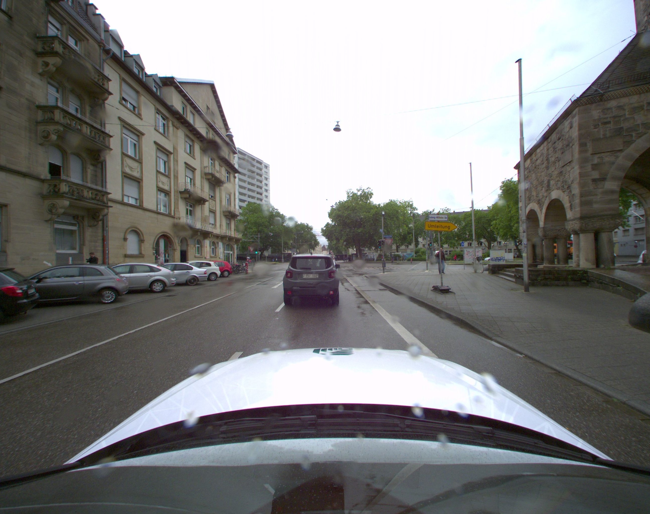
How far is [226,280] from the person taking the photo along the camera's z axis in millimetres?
19371

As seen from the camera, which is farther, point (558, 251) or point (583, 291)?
point (558, 251)

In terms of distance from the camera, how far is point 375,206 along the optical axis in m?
62.7

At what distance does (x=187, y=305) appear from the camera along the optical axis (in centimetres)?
872

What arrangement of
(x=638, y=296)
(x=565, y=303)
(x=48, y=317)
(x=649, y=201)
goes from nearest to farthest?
(x=638, y=296), (x=565, y=303), (x=48, y=317), (x=649, y=201)

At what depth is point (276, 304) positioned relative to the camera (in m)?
8.09

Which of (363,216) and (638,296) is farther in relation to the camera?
(363,216)

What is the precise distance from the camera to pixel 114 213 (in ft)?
54.8

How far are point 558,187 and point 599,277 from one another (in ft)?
14.4

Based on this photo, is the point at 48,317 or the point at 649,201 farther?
the point at 649,201

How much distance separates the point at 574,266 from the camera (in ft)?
30.9

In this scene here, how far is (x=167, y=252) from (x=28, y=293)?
57.3 ft

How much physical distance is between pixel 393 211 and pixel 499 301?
60226mm

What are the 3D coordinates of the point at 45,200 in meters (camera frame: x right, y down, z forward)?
(-14.68, -2.79, 12.54)

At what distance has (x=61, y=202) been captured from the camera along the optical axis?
41.3 feet

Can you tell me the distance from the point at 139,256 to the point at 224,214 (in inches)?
656

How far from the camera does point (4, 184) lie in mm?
10975

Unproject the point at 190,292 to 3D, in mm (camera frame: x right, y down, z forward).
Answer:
(-7354, 1920, 12850)

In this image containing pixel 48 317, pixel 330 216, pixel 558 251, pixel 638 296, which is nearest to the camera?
pixel 638 296

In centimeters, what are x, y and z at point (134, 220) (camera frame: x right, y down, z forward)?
(-1479, -261, 1845)

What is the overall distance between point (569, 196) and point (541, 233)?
123 inches

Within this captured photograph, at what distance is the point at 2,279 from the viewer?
6.43 m

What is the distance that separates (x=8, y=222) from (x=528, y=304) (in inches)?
818
